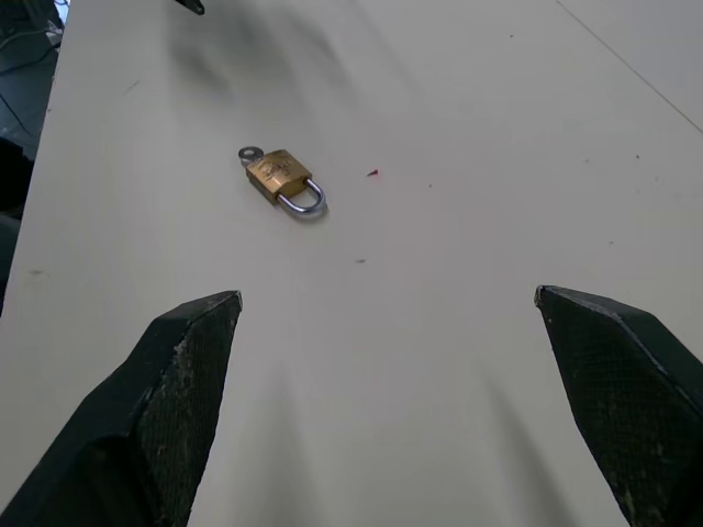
Give the range difference of the spot at 47,221 relative to the spot at 483,435. [millimetres] Use a full sentence. -> The spot at 47,221 sits deeper in the scene than the spot at 483,435, by 47mm.
What's the z-distance of the spot at 367,194 from the camera? [millimetres] Use a full sentence. -> The camera sees the spot at 367,194 at a depth of 217mm.
Compare the spot at 405,155 with the spot at 226,309: which one is closer to the camera? Use a full sentence. -> Between the spot at 405,155 and the spot at 226,309, the one more in the foreground is the spot at 226,309.
how about the spot at 623,493, is it farther than 30mm from the camera -> yes
How far into the scene is the spot at 375,211, counting from the camera? [millimetres] Use a full sentence. -> In this image, the depth of the spot at 375,211 is roughly 211mm.
